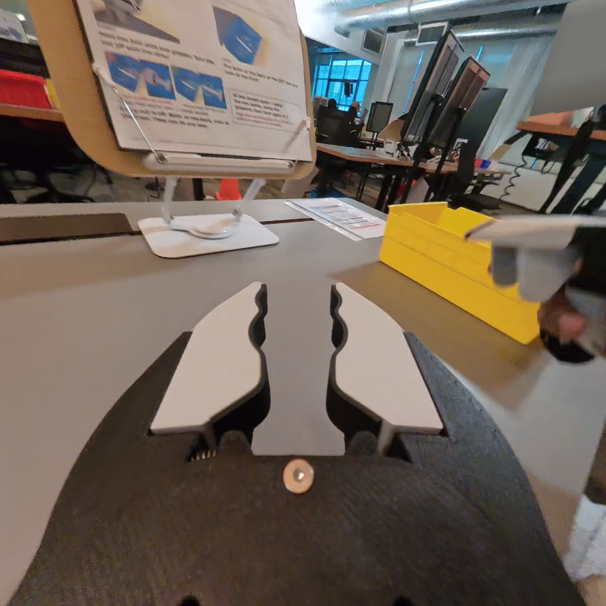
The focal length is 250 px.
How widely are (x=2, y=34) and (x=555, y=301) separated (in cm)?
465.4

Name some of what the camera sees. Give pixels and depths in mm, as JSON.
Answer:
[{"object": "laminated sheet", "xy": [337, 216], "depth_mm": 711}, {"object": "printed sheet", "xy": [197, 81], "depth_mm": 317}, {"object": "yellow bin", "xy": [442, 262], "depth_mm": 398}, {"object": "grey table", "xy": [98, 295], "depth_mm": 301}]

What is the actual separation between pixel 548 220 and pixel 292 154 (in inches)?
14.08

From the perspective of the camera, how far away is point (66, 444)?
0.577 feet

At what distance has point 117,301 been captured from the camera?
299mm

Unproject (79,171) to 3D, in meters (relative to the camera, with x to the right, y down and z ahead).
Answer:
(-2.598, -1.533, 2.958)

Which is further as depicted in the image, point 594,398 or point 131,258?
point 131,258

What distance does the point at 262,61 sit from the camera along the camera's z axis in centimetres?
36.3

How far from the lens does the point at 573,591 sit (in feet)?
0.131

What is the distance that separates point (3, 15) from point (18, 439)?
180.06 inches

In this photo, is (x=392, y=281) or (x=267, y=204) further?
(x=267, y=204)

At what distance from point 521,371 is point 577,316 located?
0.512 feet

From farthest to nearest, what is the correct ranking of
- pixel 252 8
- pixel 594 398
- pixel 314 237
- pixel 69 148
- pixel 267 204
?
pixel 69 148 → pixel 267 204 → pixel 314 237 → pixel 252 8 → pixel 594 398

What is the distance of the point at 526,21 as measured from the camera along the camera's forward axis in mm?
4526

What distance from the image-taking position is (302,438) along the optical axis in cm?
20.5

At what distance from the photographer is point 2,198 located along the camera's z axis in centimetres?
140.0

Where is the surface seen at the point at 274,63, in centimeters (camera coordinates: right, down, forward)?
(-4.2, -35.3, 37.5)

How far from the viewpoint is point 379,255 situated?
53.3 cm
